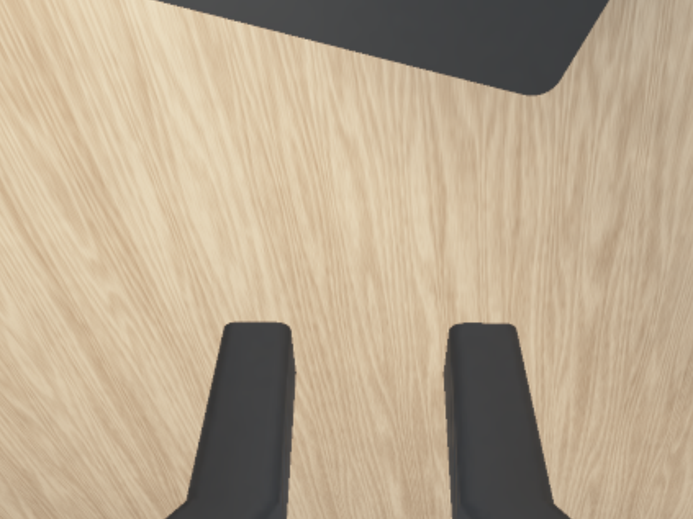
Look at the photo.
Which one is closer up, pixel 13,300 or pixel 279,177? Pixel 279,177.
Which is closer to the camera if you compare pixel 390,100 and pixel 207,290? Pixel 390,100.
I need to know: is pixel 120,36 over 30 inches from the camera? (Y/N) N.
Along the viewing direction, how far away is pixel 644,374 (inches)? 23.0 inches.
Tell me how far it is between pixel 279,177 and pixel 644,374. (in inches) 11.2 inches.
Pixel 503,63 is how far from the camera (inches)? 15.5 inches.
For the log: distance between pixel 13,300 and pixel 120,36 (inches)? 8.3 inches.
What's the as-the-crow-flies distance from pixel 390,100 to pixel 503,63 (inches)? 2.1 inches.
